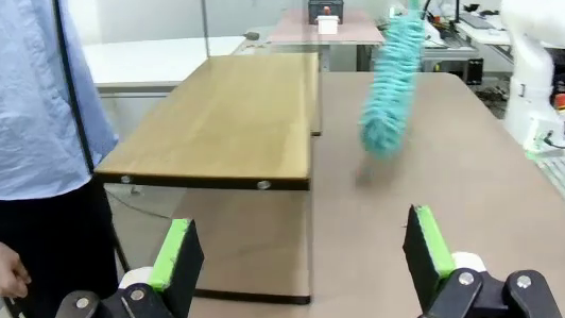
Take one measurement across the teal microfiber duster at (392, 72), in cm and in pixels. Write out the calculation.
Actual size ≈ 6.6 cm
Edge pixels: (375, 68), (414, 78)
Apparent size = √((414 - 375)² + (78 - 68)²) = 40 px
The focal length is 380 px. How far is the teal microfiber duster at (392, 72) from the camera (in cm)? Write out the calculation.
Distance = focal length × actual size / apparent size = 380 × 6.6 / 40 = 62.7 cm
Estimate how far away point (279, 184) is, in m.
0.312
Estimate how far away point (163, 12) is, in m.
2.611
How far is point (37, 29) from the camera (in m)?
0.531
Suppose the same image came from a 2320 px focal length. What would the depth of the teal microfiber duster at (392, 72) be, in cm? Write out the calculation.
Distance = focal length × actual size / apparent size = 2320 × 6.6 / 40 = 382.8 cm
